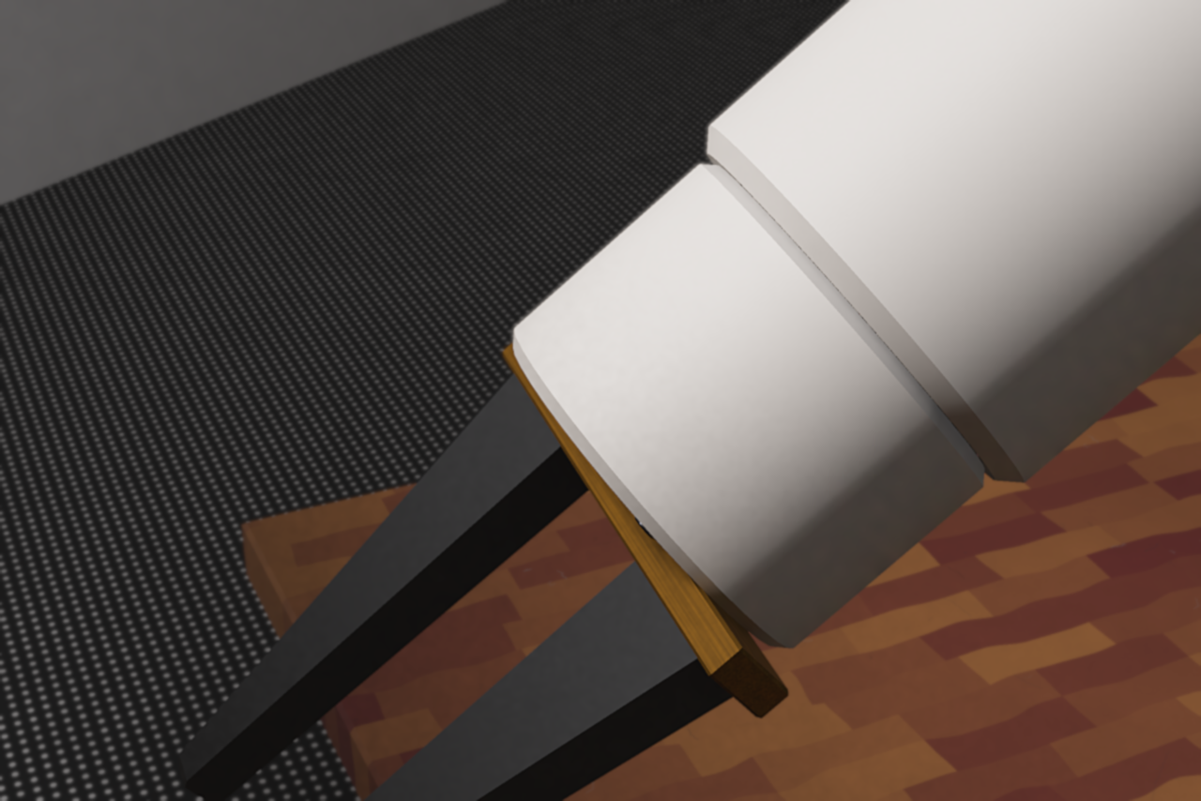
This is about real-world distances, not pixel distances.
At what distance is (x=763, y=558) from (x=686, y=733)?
0.439m

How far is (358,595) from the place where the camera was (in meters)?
0.311

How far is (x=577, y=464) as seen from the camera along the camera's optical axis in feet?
0.970

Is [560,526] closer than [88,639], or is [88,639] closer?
[560,526]

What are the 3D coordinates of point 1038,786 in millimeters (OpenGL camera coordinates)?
(155, -137, -668)

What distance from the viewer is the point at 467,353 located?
223.2 centimetres

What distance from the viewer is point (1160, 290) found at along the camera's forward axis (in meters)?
0.259

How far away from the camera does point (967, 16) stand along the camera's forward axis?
258 mm

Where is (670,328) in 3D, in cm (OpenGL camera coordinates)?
(1.0, 1.0, -26.3)

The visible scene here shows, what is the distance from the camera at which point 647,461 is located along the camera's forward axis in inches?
10.25

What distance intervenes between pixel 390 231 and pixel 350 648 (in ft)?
7.381

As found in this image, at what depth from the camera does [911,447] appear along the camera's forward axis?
26.3 centimetres

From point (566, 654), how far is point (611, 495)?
0.026 meters

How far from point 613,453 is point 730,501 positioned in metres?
0.017

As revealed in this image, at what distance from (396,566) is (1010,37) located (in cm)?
13.0

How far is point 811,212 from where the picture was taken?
257 mm

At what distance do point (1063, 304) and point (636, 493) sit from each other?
6.3cm

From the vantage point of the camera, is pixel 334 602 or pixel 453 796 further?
pixel 334 602

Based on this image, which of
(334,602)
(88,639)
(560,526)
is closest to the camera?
(334,602)

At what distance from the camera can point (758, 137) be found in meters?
0.267

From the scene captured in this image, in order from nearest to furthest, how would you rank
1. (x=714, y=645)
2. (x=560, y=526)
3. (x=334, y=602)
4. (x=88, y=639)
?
1. (x=714, y=645)
2. (x=334, y=602)
3. (x=560, y=526)
4. (x=88, y=639)

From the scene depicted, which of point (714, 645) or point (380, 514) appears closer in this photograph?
point (714, 645)

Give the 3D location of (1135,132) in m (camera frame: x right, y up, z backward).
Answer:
(0.071, 0.035, -0.250)
